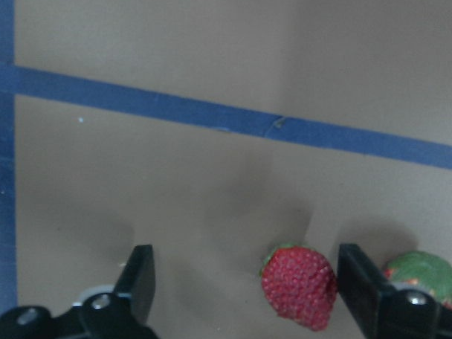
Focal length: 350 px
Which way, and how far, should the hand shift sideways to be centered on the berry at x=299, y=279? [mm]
Compared with the fingertips, the berry at x=299, y=279 sits off to the side by 20mm right.
